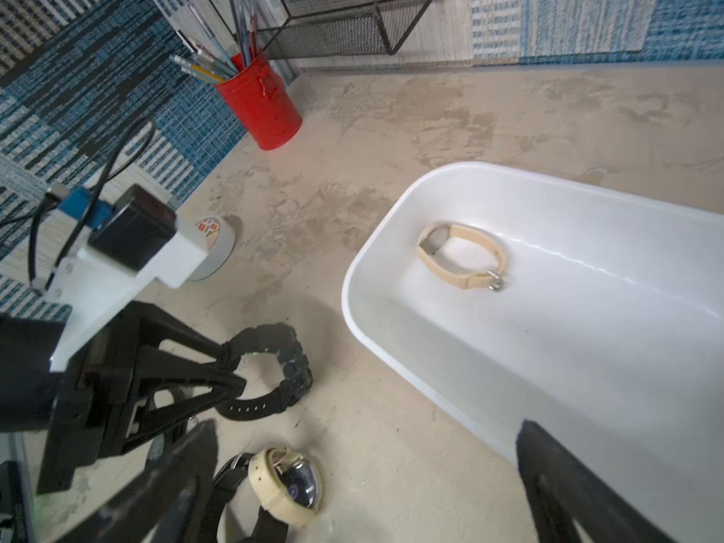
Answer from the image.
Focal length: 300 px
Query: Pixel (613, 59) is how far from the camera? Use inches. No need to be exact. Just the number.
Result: 14
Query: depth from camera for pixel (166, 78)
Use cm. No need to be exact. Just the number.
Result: 56
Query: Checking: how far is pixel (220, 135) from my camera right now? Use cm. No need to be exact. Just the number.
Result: 66
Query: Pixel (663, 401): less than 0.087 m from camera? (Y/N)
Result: N.
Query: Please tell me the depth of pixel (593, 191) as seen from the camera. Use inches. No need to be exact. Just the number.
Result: 8
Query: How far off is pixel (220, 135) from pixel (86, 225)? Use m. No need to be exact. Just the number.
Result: 0.60
